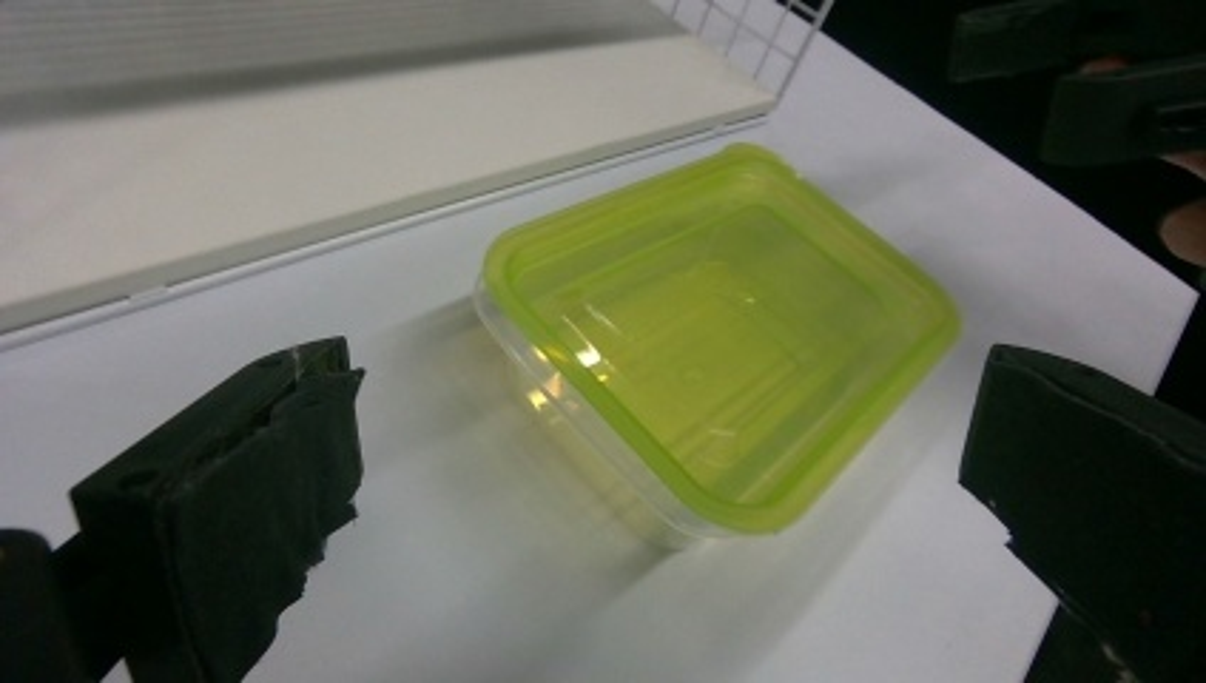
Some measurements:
How far is the lime-green translucent plastic box at pixel column 721, row 331 from where the picture was taken, in mm? No need to be exact. Number only.
Answer:
254
How wide is the lime-green translucent plastic box at pixel column 721, row 331, for grasping purposes, in mm? No need to be exact. Number only.
Answer:
111
